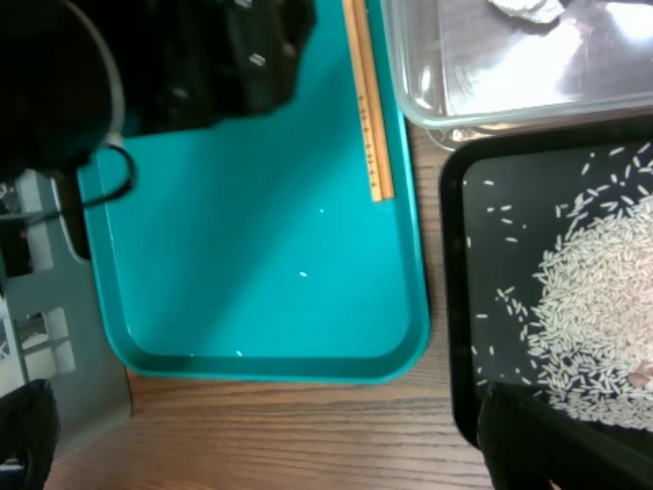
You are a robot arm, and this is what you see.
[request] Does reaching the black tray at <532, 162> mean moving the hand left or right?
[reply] right
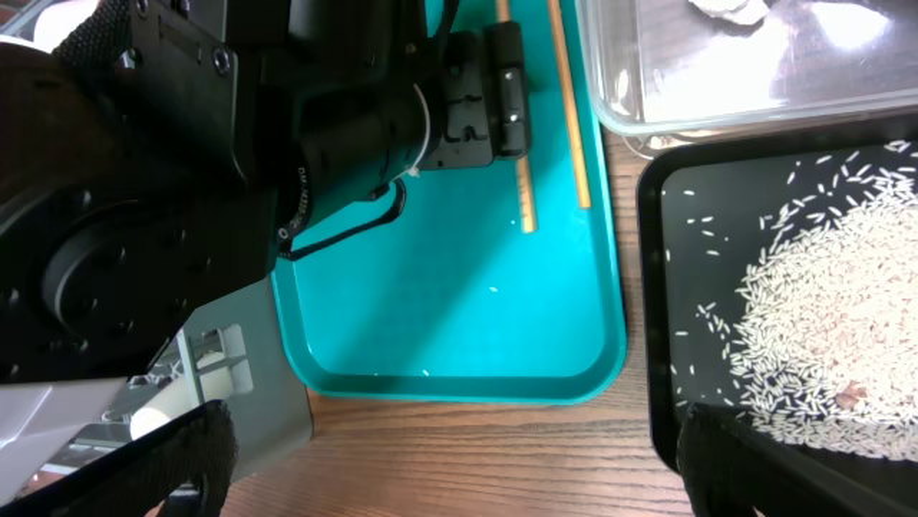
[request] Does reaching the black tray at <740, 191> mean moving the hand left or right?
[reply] right
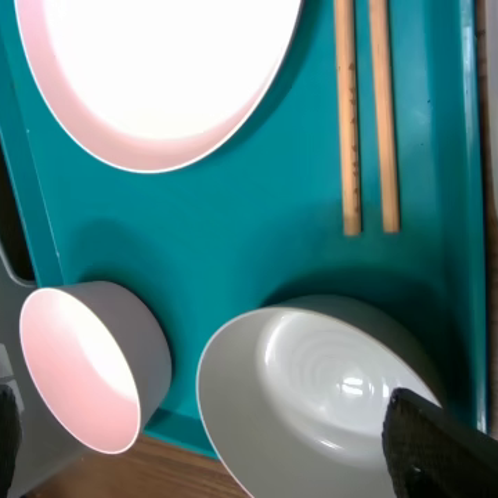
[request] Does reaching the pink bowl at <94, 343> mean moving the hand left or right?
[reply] left
